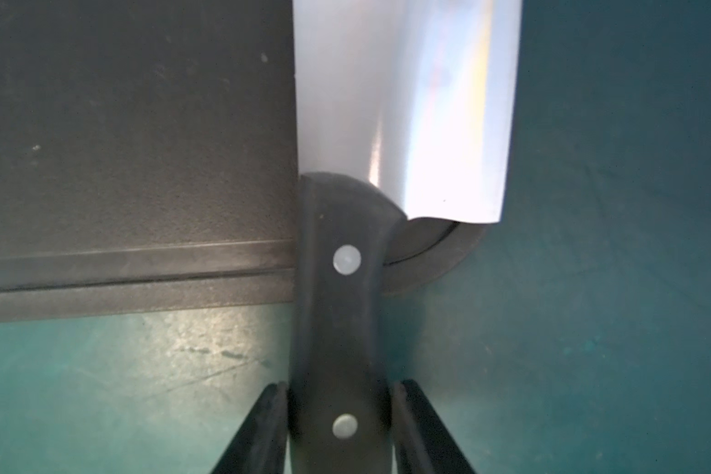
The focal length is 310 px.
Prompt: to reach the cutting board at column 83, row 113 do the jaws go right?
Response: No.

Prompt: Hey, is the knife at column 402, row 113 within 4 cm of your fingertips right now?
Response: No.

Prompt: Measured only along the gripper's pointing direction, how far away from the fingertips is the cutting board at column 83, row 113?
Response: Roughly 0.039 m.

